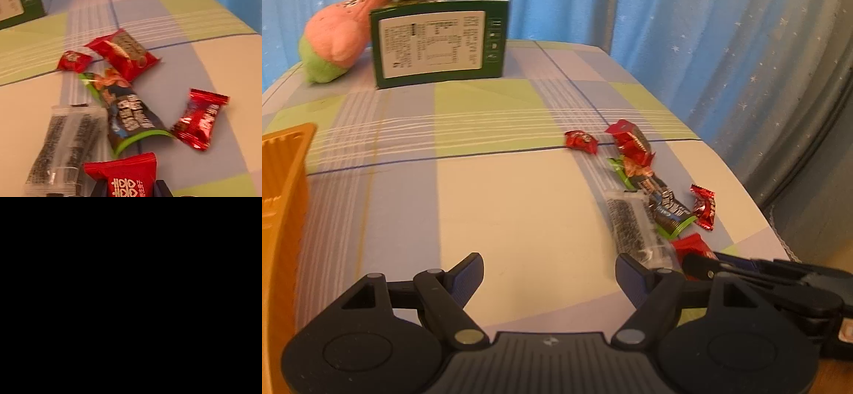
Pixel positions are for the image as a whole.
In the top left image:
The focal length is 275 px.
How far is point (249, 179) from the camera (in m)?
0.176
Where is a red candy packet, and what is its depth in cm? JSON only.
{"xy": [127, 193], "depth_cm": 13.4}
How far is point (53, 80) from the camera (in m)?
0.293
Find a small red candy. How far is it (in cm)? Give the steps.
Pixel: (74, 60)
Opposite edges: (59, 59), (89, 65)
Span in pixels = sqrt((89 - 59)^2 + (65 - 59)^2) = 31 px
Physical span ≈ 3.4 cm
Distance from the camera = focal length * physical span / span in pixels = 275 * 3.4 / 31 = 30.2 cm
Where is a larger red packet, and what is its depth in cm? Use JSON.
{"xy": [125, 54], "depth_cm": 26.0}
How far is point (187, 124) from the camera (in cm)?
20.3
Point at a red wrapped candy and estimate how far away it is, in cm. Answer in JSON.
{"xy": [200, 120], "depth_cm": 20.1}
